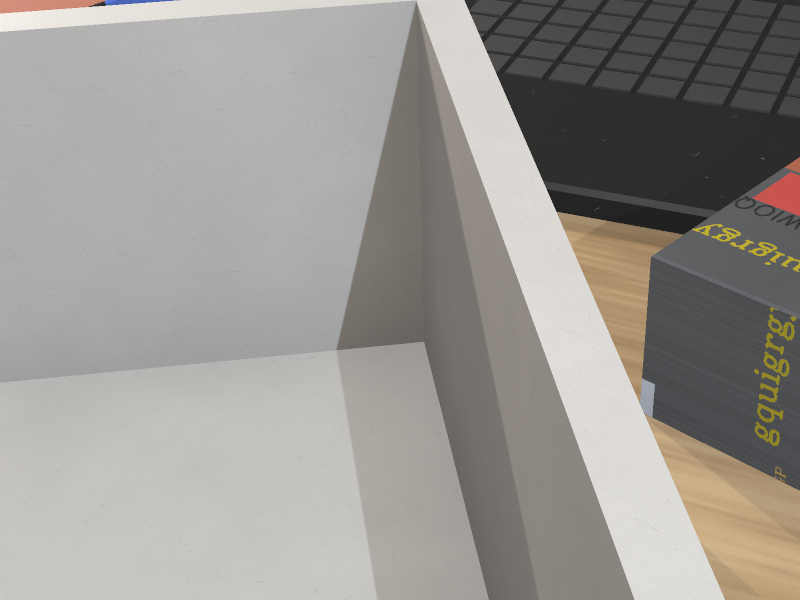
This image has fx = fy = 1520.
* **Distance (the surface at (35, 62), the surface at (224, 559)) (cm):** 15
* **the surface at (590, 371) to the surface at (248, 74) dist (cm):** 19
* **viewer distance to the surface at (35, 62) (cm):** 42
* **est. distance the surface at (475, 322) to the surface at (444, 367) (cm):** 7
* **lens-to-surface at (590, 371) distance (cm):** 28
* **depth to the surface at (444, 367) (cm):** 44
* **the surface at (224, 559) camera range (cm):** 41
